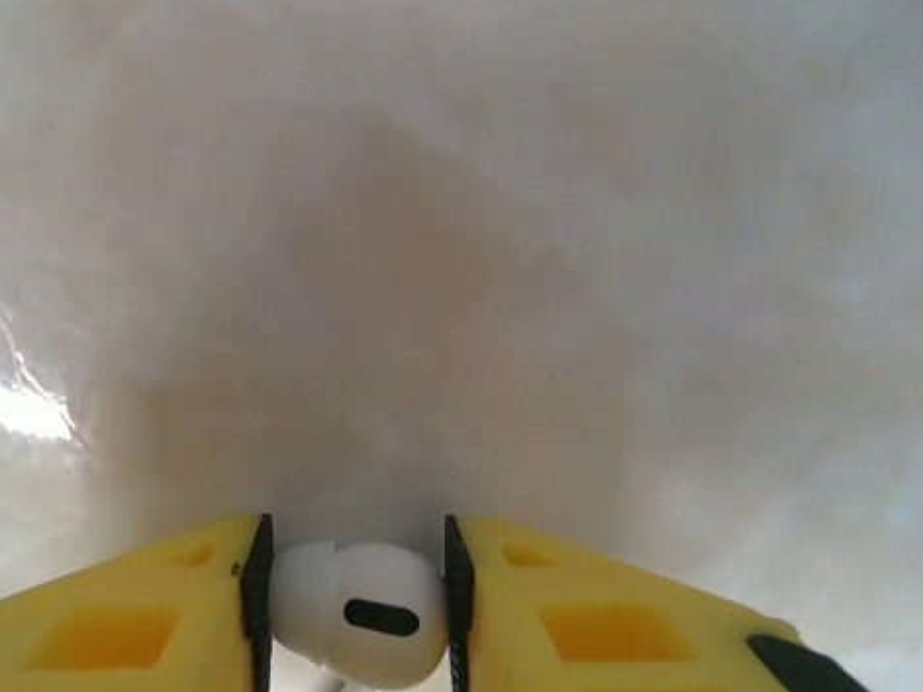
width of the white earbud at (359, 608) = 0.8 in
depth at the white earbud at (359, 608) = 3.3 in
